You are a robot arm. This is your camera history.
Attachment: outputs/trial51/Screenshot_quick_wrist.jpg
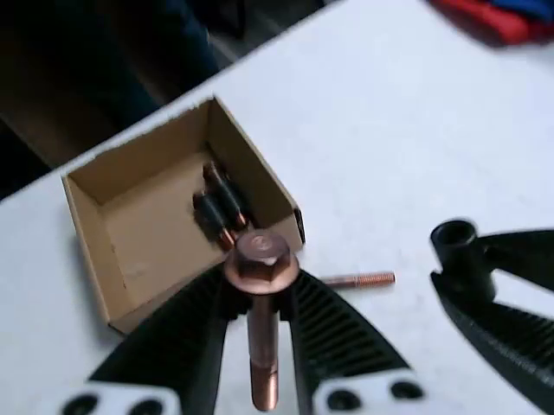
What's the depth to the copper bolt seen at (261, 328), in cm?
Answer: 12.7 centimeters from the camera.
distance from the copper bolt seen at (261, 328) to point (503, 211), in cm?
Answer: ~26.2 centimeters
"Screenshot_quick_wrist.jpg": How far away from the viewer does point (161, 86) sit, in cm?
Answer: Maybe 109.9 centimeters.
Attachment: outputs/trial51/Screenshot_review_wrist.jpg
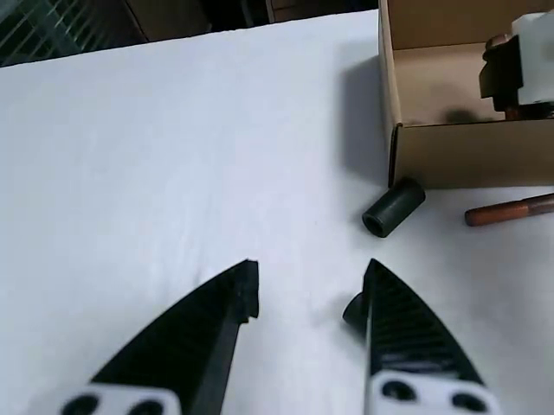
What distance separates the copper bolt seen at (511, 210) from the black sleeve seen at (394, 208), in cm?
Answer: 5.9 centimeters or so.
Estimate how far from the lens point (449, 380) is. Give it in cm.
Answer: Close to 7.9 centimeters.
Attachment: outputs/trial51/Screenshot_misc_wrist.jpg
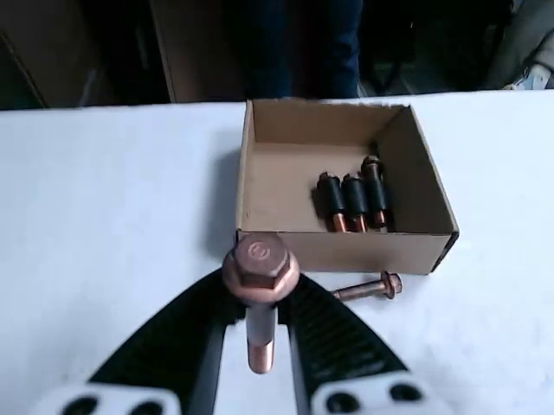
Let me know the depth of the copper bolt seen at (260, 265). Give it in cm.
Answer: The camera is 11.2 centimeters from the copper bolt seen at (260, 265).
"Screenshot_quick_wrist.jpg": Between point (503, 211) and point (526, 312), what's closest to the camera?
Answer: Point (526, 312) is the nearer one.
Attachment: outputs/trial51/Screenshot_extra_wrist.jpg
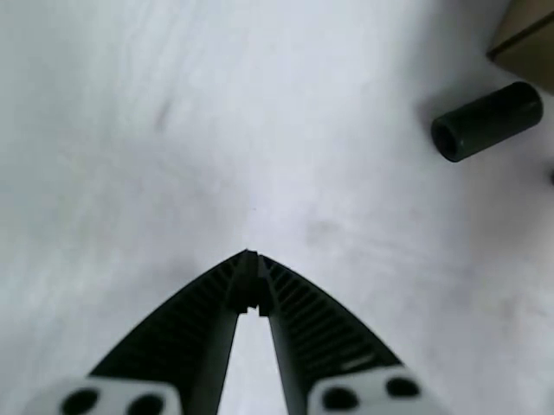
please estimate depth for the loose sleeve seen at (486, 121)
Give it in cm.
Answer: It's roughly 14.0 centimeters from the lens.
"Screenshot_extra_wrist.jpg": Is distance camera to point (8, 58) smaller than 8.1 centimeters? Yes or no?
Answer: No.
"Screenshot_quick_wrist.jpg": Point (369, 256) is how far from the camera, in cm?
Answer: Roughly 30.8 centimeters from the viewpoint.
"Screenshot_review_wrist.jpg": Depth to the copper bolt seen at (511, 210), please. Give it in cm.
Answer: About 20.3 centimeters.
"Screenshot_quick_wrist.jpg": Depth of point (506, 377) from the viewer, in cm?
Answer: That's 12.9 centimeters.
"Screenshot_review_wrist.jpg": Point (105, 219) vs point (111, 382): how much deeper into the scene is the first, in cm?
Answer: I'd say 18.7 centimeters.
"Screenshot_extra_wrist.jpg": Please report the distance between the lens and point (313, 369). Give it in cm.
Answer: The depth is 8.5 centimeters.
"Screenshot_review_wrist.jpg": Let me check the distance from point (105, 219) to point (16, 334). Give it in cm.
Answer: 8.4 centimeters or so.
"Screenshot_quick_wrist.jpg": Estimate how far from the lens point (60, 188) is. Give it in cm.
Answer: Maybe 40.5 centimeters.
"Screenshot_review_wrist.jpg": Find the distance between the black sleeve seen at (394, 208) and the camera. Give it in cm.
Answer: The black sleeve seen at (394, 208) sits about 21.0 centimeters away.
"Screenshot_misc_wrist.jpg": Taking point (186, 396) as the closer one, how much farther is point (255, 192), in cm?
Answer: Just about 27.0 centimeters.
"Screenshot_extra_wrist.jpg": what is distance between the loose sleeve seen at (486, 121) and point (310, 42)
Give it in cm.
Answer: Approximately 7.1 centimeters.
